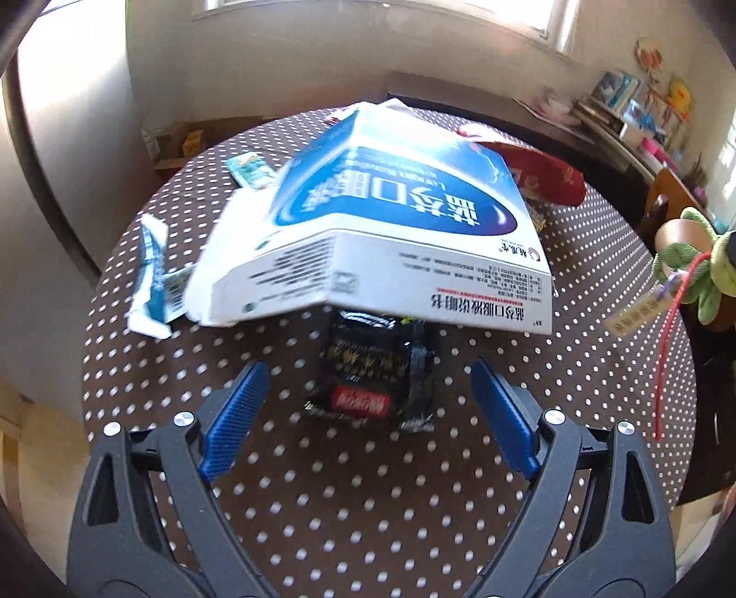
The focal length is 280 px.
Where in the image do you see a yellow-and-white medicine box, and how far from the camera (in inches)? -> I'd need a view that shows the yellow-and-white medicine box, and this one doesn't.
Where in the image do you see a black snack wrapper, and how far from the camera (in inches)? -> (373, 373), 4.6 inches
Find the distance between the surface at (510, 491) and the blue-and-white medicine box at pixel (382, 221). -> Around 5.2 inches.
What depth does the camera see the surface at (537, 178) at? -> About 8.1 inches from the camera.
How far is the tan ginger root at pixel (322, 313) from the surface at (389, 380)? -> The camera can't see the tan ginger root from here.
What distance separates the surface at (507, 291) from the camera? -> It's roughly 4.0 inches from the lens.
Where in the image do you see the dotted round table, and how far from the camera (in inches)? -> (368, 515), 3.4 inches
